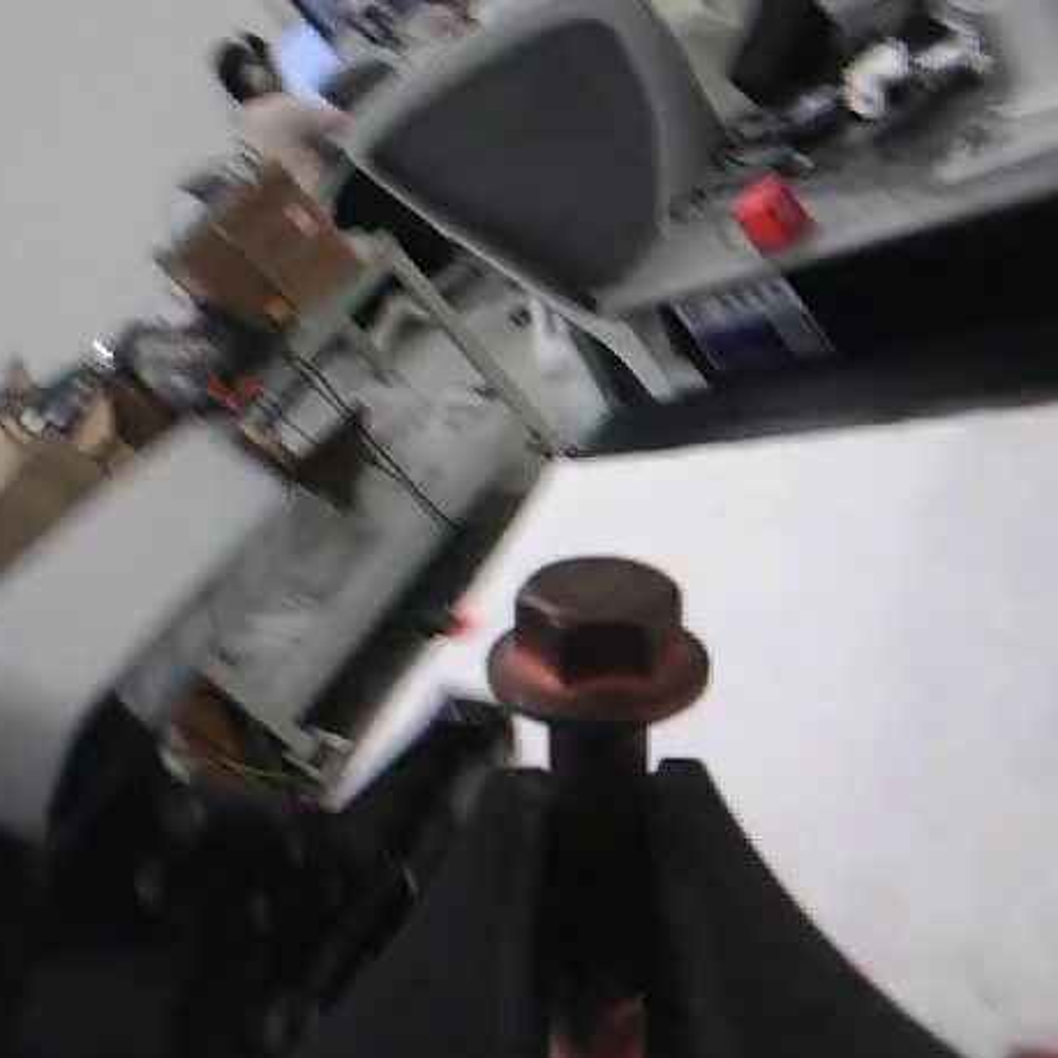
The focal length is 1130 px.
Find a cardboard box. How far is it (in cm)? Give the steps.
Pixel: (266, 252)
Endpoints: (211, 306), (322, 208)
Size in pixels = sqrt((322 - 211)**2 + (306 - 208)**2) = 148 px
Actual size ~ 26.5 cm
Distance from the camera = focal length * actual size / size in pixels = 1130 * 26.5 / 148 = 202.3 cm
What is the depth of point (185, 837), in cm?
23.1
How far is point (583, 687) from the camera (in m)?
0.097
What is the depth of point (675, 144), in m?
1.036
